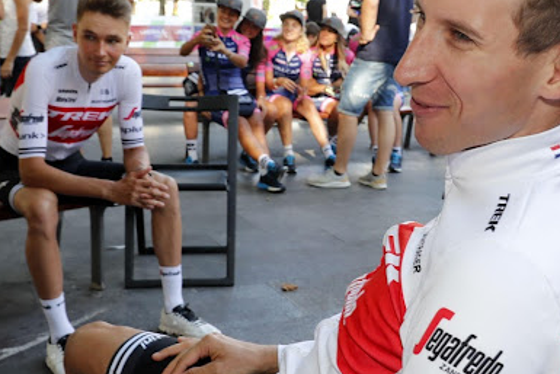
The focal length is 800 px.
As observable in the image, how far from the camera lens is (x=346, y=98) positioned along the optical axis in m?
6.99

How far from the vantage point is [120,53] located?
12.9ft

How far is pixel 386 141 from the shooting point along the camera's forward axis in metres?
7.17

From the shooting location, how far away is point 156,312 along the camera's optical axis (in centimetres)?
422

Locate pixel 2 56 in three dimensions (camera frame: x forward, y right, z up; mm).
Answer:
(8460, -2877, 1352)

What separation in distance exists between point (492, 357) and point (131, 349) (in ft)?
3.57

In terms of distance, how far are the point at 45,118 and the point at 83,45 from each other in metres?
0.39

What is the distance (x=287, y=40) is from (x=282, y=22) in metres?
0.32

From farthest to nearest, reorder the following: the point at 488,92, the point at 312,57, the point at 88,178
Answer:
the point at 312,57 > the point at 88,178 > the point at 488,92

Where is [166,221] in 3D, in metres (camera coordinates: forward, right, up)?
(4.03, -0.57, -0.18)

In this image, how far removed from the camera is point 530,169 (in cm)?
123

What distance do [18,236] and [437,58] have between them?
4.65 m

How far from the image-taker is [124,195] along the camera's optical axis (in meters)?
3.92

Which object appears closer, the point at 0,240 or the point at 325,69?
the point at 0,240

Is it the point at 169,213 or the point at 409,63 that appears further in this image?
the point at 169,213

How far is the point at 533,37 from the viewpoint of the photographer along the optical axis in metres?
1.20

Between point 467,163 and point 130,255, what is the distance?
347cm

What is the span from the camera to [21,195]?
3.82 meters

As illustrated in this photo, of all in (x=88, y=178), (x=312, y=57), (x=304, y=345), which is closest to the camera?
(x=304, y=345)

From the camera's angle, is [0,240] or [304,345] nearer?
[304,345]

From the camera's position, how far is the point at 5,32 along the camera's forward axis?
26.9 feet

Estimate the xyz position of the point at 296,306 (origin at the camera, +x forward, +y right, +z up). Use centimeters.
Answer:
(433, 9, -65)

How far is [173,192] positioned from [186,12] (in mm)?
31131
